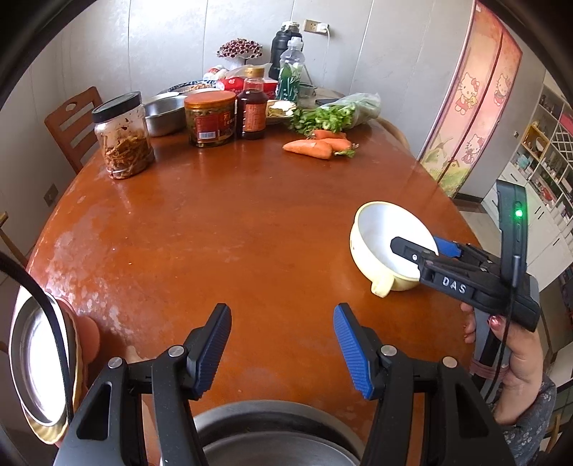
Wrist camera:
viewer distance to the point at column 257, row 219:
0.27 m
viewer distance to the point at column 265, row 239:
0.26 m
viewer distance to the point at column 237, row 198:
0.29 m
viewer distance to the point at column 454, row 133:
1.22 m
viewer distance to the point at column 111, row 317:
0.17 m
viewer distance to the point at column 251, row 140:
0.40 m
